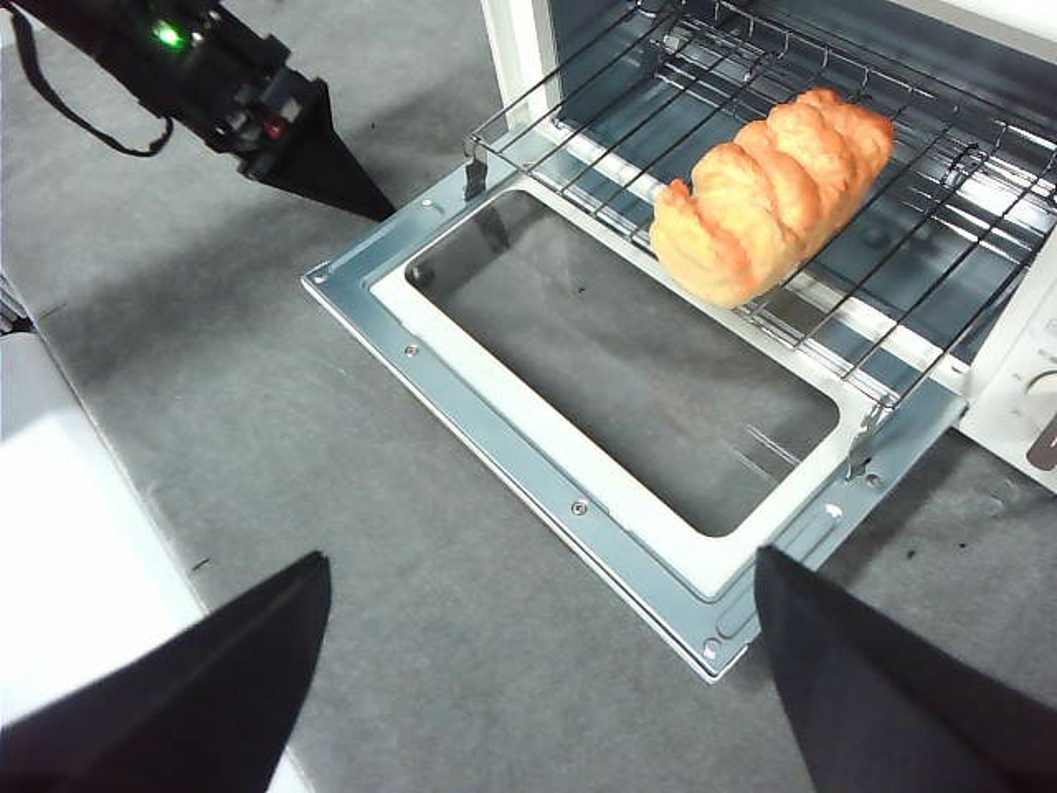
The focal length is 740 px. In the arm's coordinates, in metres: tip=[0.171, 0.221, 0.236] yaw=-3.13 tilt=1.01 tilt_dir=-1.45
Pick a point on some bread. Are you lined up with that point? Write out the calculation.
Bread: at (777, 190)
Going straight down, the gripper lands at: (633, 783)
Gap right in the image ≈ 0.077 m
Gap up in the image ≈ 0.190 m
Image right, in the arm's axes = (cos(yaw), sin(yaw)) = (cos(-3.13), sin(-3.13)) = (-1.000, -0.012)
Image up, in the arm's axes = (-sin(yaw), cos(yaw)) = (0.012, -1.000)
Move = gap right * image right + gap up * image up = 0.077 * (-1.000, -0.012) + 0.190 * (0.012, -1.000) = (-0.075, -0.191) m
New position = tip + move = (0.171, 0.221) + (-0.075, -0.191) = (0.096, 0.030) m
Length of the move = sqrt((-0.075)^2 + (-0.191)^2) = 0.205 m
Lined up (within 0.02 m)? 0.205 >= 0.02, so no
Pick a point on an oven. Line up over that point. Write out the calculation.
Oven: at (681, 433)
Going straight down, the gripper lands at: (633, 783)
Gap right in the image ≈ 0.035 m
Gap up in the image ≈ 0.155 m
Image right, in the arm's axes = (cos(yaw), sin(yaw)) = (cos(-3.13), sin(-3.13)) = (-1.000, -0.012)
Image up, in the arm's axes = (-sin(yaw), cos(yaw)) = (0.012, -1.000)
Move = gap right * image right + gap up * image up = 0.035 * (-1.000, -0.012) + 0.155 * (0.012, -1.000) = (-0.033, -0.155) m
New position = tip + move = (0.171, 0.221) + (-0.033, -0.155) = (0.138, 0.066) m
Length of the move = sqrt((-0.033)^2 + (-0.155)^2) = 0.158 m
Lined up to begin with (within 0.02 m)? 0.158 >= 0.02, so no
